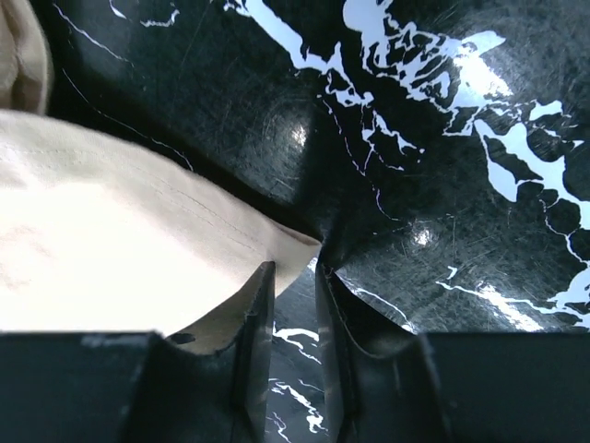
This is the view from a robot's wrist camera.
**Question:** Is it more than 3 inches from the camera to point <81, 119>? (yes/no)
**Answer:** Yes

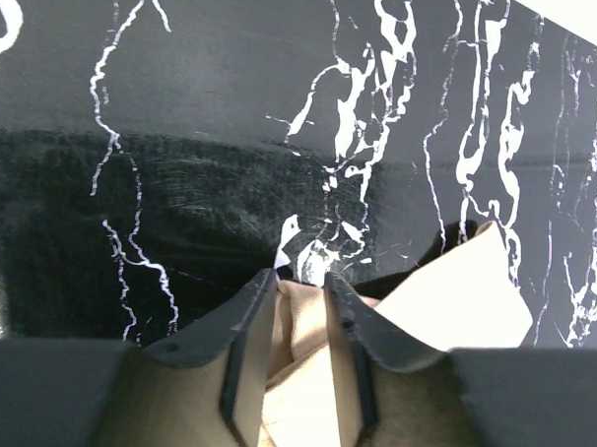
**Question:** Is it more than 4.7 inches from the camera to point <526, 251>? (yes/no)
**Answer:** Yes

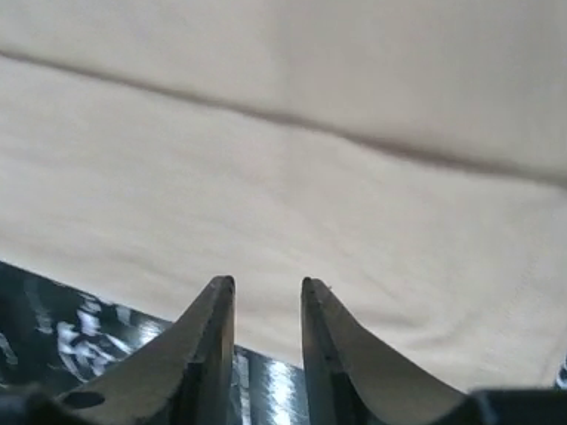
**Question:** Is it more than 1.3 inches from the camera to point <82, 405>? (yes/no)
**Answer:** Yes

